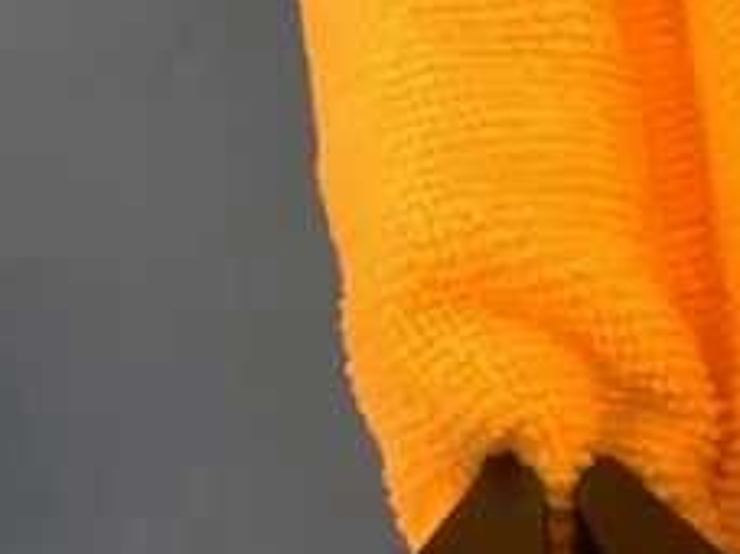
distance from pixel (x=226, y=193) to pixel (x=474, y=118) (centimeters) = 6.6
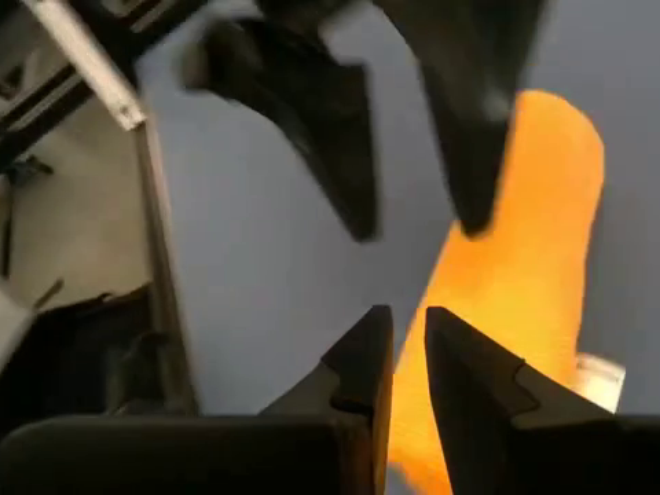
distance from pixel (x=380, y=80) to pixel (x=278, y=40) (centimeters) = 15.3
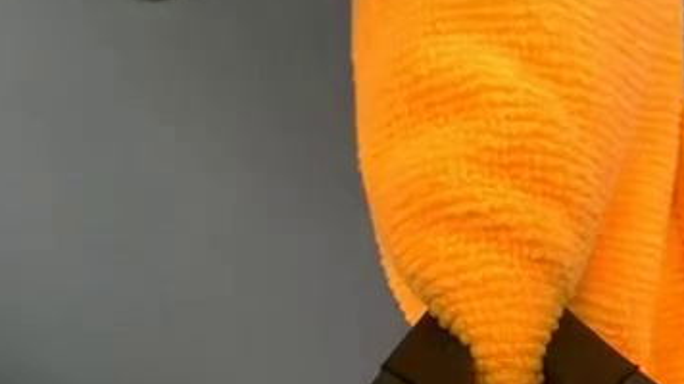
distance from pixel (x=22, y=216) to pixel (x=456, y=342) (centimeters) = 16.8
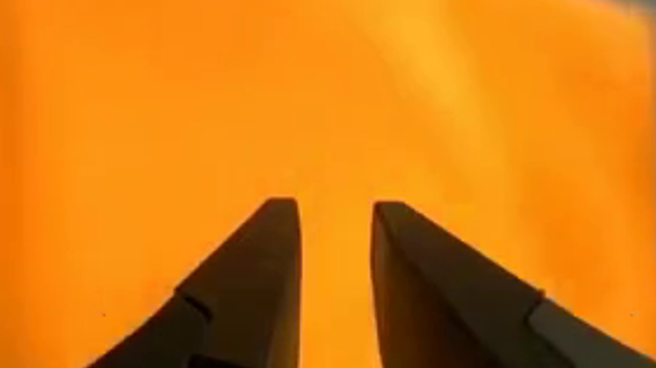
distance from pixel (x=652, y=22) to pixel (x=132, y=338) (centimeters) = 18.8
